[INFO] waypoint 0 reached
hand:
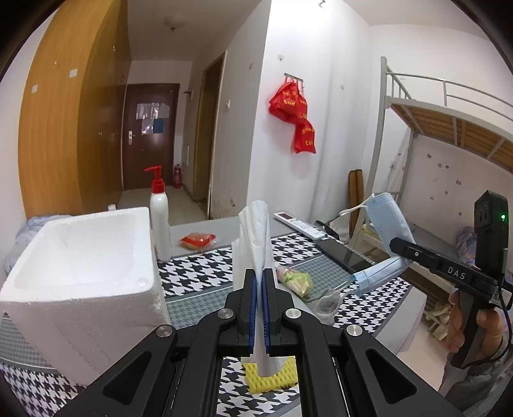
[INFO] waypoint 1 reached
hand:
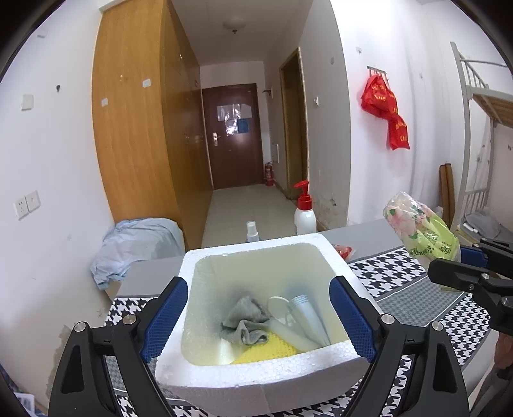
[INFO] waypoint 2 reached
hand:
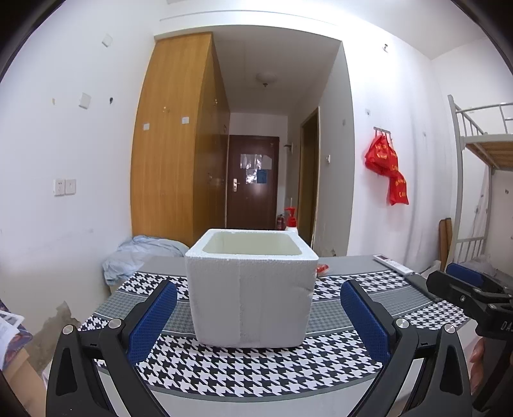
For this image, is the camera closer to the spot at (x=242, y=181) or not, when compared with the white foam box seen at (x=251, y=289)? nope
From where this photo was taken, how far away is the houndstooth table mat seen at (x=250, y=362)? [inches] Close to 9.6 in.
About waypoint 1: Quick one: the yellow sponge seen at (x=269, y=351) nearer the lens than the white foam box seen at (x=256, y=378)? nope
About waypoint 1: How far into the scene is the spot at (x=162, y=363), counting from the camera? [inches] The depth is 4.0 in.
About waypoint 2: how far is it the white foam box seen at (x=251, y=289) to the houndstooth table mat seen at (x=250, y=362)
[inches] approx 4.9 in
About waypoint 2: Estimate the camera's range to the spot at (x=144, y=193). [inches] Maybe 56.6 in.
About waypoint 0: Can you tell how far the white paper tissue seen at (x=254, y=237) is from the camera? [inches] I'd estimate 5.1 in.
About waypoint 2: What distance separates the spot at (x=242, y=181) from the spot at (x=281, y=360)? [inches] It comes to 152.5 in.
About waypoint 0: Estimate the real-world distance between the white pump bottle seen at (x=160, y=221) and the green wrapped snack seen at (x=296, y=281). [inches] About 11.0 in, straight-line.
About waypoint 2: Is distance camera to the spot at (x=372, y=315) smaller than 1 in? nope
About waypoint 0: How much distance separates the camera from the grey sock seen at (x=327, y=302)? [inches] Roughly 12.1 in.
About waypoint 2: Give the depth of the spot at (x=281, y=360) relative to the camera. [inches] 9.8 in or so.
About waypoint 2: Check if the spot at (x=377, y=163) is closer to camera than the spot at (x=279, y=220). yep
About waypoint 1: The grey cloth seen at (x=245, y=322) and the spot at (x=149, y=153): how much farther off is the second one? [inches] Estimated 36.0 in.
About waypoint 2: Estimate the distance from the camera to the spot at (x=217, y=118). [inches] It's roughly 89.2 in from the lens.
